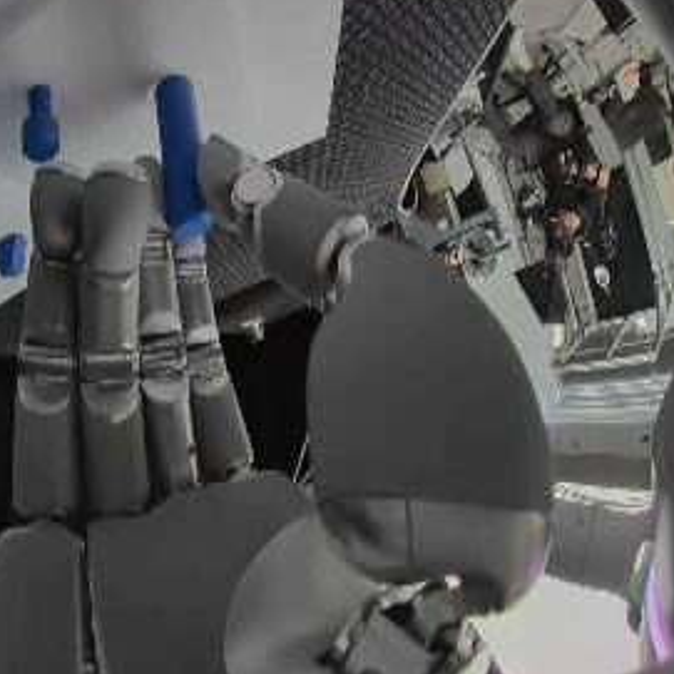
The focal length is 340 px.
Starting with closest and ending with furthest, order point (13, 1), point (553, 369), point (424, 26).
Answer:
point (13, 1) < point (424, 26) < point (553, 369)

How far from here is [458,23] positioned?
0.159 m

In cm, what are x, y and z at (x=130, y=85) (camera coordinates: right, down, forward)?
(-7.5, -7.6, 9.4)

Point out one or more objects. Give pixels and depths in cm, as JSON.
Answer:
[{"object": "blue peg", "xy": [180, 150], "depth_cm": 9.9}]

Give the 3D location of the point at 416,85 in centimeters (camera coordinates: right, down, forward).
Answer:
(6.3, -13.9, 20.9)

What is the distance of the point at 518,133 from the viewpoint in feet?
6.079

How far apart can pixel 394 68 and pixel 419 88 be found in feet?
0.140

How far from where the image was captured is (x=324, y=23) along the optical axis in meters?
0.119

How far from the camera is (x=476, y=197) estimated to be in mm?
1288

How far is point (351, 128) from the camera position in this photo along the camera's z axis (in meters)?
0.227

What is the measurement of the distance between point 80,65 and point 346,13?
115 mm

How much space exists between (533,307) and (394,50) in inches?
110.67

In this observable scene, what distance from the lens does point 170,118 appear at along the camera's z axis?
0.099 metres

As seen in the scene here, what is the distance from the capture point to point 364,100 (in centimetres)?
20.0

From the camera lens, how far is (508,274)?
2.762m

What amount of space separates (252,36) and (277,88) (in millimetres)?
38

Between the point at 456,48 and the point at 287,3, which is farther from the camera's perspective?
the point at 456,48

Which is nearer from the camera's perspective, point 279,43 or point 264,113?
point 279,43
